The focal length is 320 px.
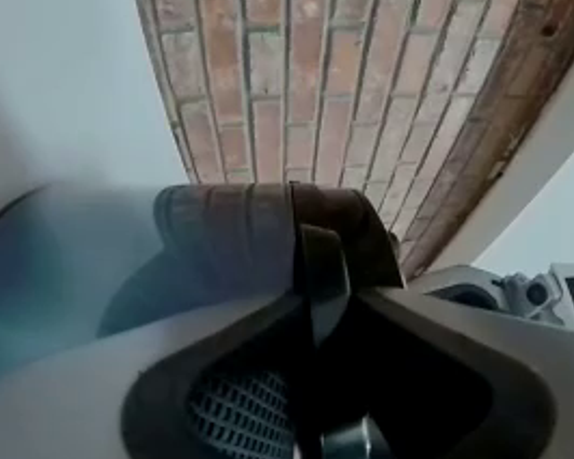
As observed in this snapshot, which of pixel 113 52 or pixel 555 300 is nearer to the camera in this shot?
pixel 555 300

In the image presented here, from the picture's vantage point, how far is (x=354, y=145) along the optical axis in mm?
579

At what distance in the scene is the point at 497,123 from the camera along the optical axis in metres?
0.544

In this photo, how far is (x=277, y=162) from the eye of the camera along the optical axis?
24.11 inches

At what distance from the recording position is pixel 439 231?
3.029ft

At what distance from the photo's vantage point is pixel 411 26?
36.7 cm

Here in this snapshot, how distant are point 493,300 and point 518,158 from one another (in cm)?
49.9

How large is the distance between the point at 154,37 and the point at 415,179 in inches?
23.01

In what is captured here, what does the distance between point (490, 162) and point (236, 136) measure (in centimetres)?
56.5

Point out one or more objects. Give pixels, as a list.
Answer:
- pot wall (24, 300)

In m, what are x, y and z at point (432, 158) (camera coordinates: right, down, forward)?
(0.302, -0.137, 0.627)

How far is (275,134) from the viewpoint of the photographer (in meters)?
0.545

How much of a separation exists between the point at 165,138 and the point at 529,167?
0.676 meters

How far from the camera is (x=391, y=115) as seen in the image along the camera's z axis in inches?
20.32

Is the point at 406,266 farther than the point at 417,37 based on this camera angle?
Yes

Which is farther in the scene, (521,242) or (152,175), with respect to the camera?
(521,242)

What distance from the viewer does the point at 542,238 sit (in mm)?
704

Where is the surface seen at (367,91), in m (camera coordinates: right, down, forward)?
(0.127, -0.214, 0.470)
